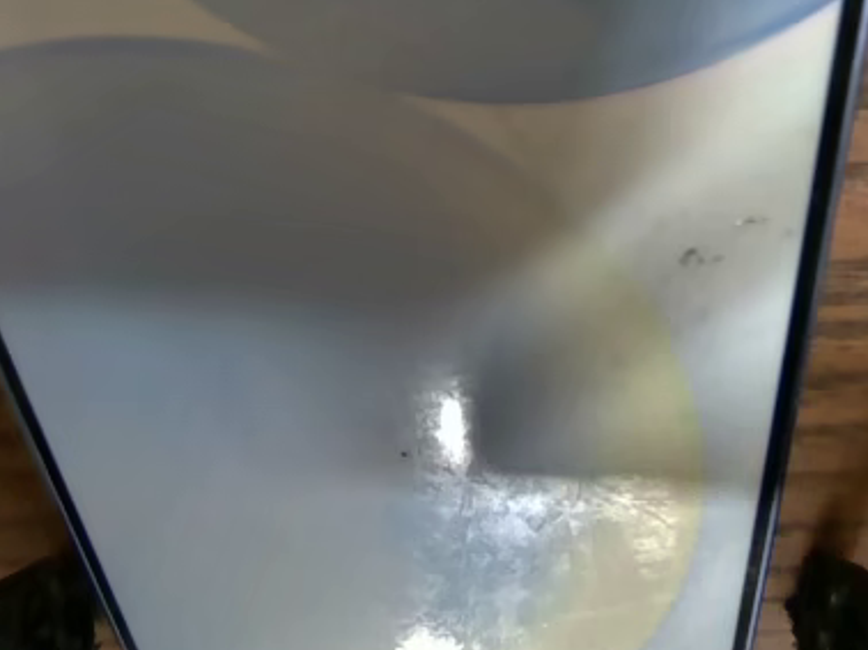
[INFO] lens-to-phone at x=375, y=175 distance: 60 mm
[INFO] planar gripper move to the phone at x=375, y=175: Left 5 mm, then up 57 mm
